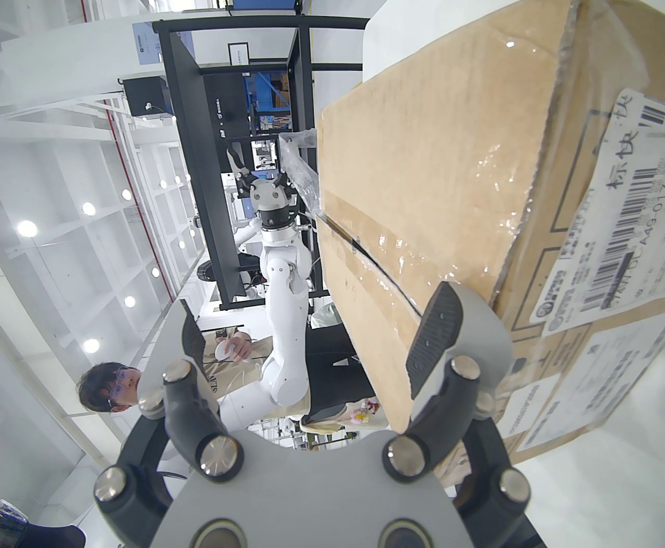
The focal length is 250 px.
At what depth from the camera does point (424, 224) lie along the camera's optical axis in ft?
0.397

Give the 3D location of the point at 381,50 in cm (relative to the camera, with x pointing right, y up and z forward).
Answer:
(10.3, 42.1, 44.4)

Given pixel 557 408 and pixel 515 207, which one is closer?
pixel 515 207

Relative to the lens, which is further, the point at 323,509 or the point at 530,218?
the point at 530,218

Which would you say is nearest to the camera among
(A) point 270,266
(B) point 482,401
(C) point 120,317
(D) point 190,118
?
(B) point 482,401

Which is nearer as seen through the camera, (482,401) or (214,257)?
(482,401)

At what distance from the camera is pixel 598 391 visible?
14.0 cm

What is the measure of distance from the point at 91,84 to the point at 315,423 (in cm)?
496.9

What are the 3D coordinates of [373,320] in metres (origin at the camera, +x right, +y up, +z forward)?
(0.038, -0.039, 0.206)

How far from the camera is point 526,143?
0.069 metres

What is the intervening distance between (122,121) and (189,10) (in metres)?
2.469

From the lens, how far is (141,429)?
0.071 m

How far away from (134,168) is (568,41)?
6409mm

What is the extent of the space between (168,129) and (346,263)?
6395 millimetres

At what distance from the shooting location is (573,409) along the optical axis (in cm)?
14.4

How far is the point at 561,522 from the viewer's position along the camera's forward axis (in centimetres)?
22.2

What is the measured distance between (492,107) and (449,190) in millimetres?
32

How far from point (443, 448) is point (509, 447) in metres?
0.139

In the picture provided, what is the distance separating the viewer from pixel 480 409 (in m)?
0.073

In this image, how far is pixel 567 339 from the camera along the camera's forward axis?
0.106 metres

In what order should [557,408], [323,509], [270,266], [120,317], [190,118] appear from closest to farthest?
[323,509], [557,408], [270,266], [190,118], [120,317]

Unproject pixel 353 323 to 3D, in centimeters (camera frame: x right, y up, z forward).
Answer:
(2.9, -5.6, 27.8)

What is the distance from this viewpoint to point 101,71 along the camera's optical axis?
3037 millimetres
